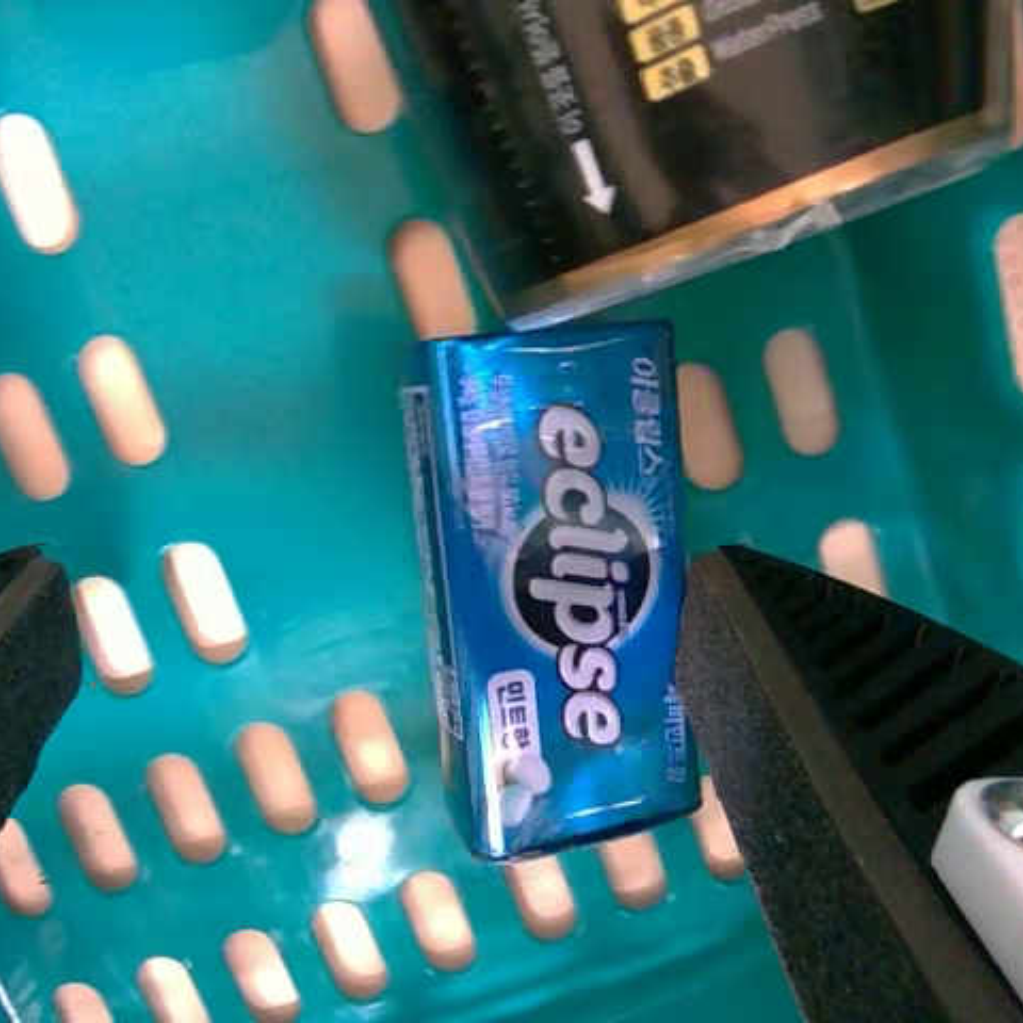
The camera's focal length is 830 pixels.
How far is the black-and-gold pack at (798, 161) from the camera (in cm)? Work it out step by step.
Physical span: about 5.1 cm
Edges: (478, 161), (981, 161)
Span in the image = 981 - 478 = 503 px
Distance from the camera = focal length * physical span / span in the image = 830 * 5.1 / 503 = 8.4 cm
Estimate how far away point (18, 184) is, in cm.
13.6
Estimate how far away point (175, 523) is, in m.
0.14
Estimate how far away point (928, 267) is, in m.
0.12
